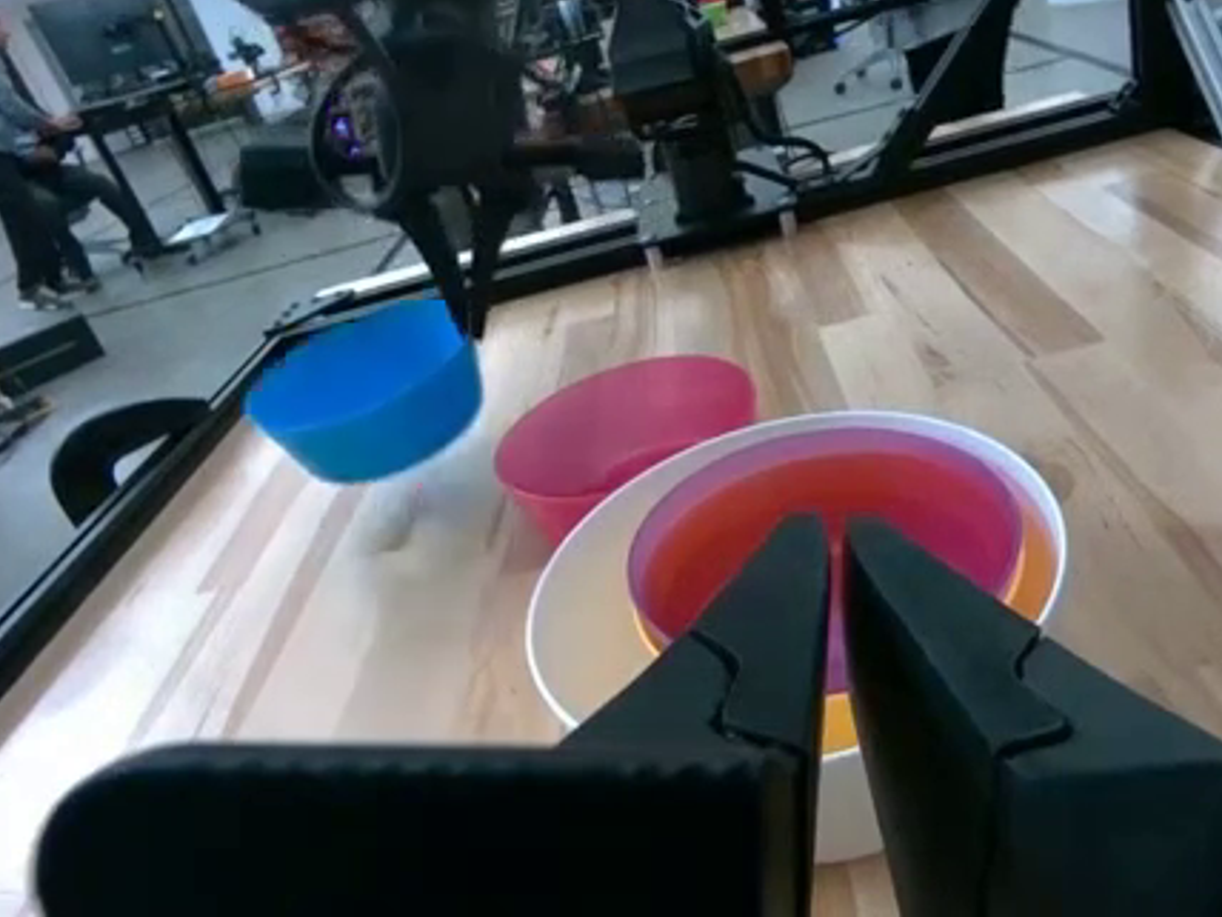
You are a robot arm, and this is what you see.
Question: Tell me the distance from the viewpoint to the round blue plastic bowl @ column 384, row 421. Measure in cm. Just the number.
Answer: 44.4

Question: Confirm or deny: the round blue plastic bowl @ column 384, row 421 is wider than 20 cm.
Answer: no

